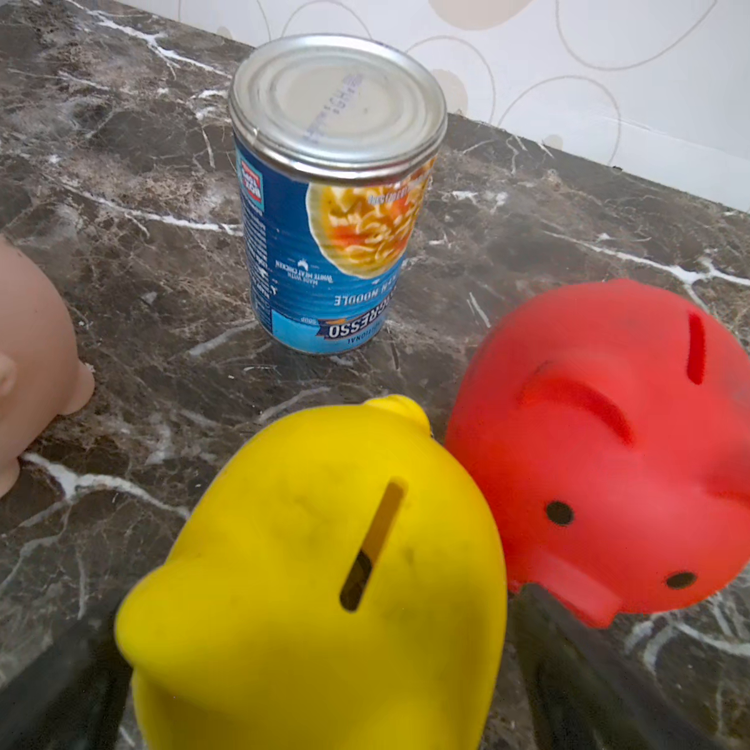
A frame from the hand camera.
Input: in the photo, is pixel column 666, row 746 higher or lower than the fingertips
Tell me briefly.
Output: Pixel column 666, row 746 is lower in the photo.
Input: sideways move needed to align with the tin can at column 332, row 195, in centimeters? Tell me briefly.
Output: Maybe 0.1 centimetres right.
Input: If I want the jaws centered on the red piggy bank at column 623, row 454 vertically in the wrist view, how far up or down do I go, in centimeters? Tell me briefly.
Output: 1.7 centimetres up in the wrist view.
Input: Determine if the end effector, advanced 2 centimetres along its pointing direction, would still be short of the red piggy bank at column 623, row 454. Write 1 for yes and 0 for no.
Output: 1
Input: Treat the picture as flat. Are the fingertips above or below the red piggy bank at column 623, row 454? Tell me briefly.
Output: The fingertips appear below the red piggy bank at column 623, row 454 in the picture.
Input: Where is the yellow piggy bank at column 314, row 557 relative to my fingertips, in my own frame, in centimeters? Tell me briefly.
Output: Looks like 0.3 centimetres left, 1.2 centimetres up and 0.4 centimetres forward.
